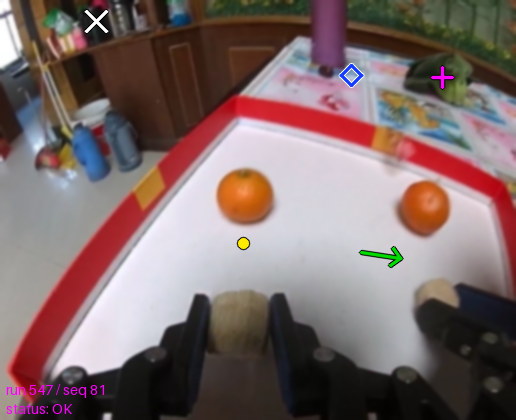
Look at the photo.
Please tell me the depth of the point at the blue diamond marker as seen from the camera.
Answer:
About 15.3 inches.
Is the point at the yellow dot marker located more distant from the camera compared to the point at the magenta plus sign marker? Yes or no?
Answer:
no
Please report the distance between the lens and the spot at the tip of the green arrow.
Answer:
Roughly 5.8 inches.
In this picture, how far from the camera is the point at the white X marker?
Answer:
I'd say 40.3 inches.
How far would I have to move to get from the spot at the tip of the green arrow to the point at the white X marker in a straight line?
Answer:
Estimated: 64.7 inches.
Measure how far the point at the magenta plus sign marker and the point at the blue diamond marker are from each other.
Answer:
Close to 6.0 inches.
